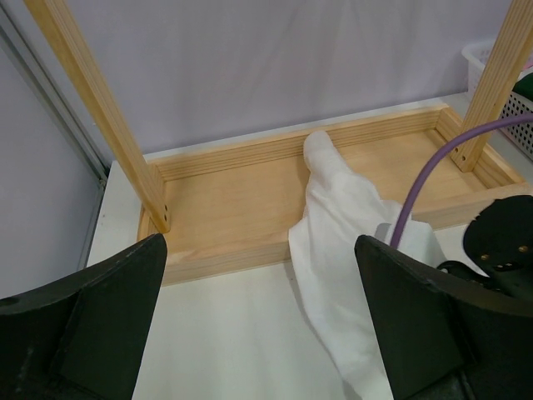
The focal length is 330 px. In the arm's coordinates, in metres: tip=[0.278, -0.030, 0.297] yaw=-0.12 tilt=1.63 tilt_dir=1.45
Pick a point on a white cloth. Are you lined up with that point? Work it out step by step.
White cloth: at (345, 207)
Spot straight below the gripper: (296, 398)
Offset right in the picture ≈ 0.079 m
Offset up in the picture ≈ 0.206 m
Picture right, in the arm's axes = (cos(yaw), sin(yaw)) = (cos(-0.12), sin(-0.12)) = (0.993, -0.120)
Picture up, in the arm's axes = (-sin(yaw), cos(yaw)) = (0.120, 0.993)
Move = offset right · picture right + offset up · picture up = 0.079 · (0.993, -0.120) + 0.206 · (0.120, 0.993) = (0.103, 0.195) m
New position = tip + move = (0.278, -0.030) + (0.103, 0.195) = (0.381, 0.165) m
Length of the move = √(0.103² + 0.195²) = 0.221 m
Lined up (within 0.02 m)? 0.221 ≥ 0.02, so no
